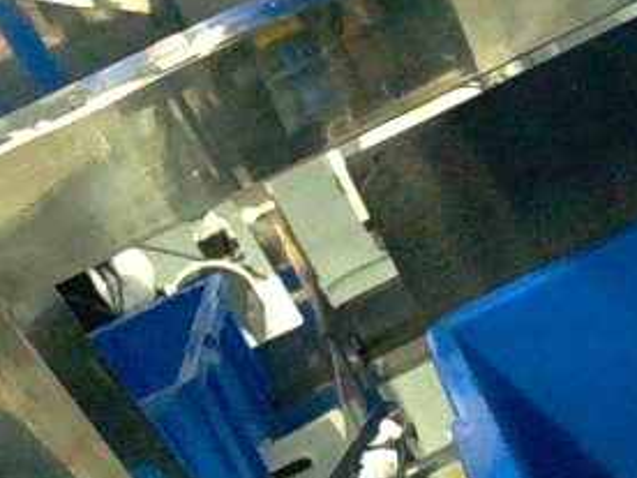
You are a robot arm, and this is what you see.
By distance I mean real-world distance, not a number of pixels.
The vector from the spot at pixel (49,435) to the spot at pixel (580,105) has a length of 39 centimetres.
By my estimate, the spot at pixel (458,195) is 55 centimetres from the camera.
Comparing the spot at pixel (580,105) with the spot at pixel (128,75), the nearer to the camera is the spot at pixel (128,75).
